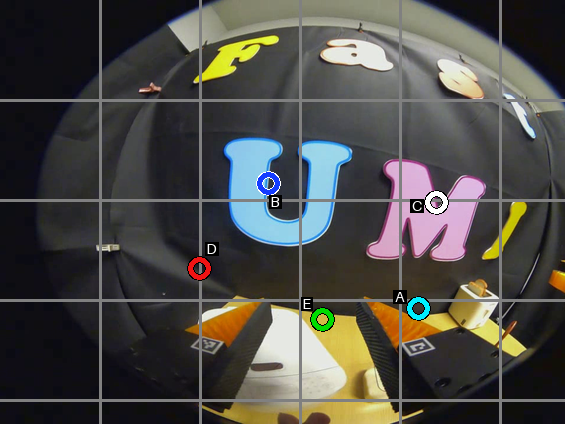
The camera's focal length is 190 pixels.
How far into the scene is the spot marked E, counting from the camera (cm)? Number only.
57.8
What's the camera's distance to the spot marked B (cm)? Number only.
48.0
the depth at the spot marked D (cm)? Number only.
62.4
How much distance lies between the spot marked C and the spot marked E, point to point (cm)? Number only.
58.9
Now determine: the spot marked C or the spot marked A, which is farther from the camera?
spot marked A
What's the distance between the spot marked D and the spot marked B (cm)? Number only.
44.3
